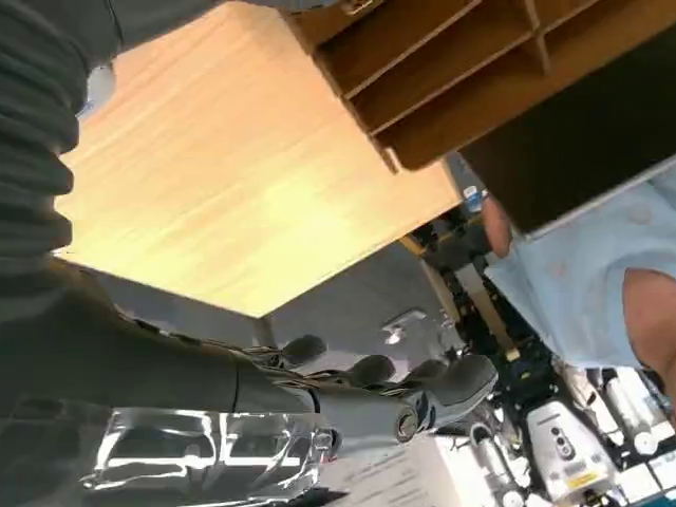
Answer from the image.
Question: How far into the scene is pixel (124, 166), counting from the camera in meters?
Answer: 0.375

Question: How far into the scene is pixel (511, 439), counting from the camera in meters?
Answer: 1.942

Question: How far into the scene is pixel (350, 219), counting from the camera in meters?
Answer: 0.576

Question: How far into the scene is pixel (400, 125), counting from the camera in meters?
Answer: 0.278

Question: How far into the scene is pixel (662, 292), counting from the camera in meters?
Answer: 0.775

Question: How far into the scene is pixel (585, 196), counting from the camera in meters?
Answer: 0.208

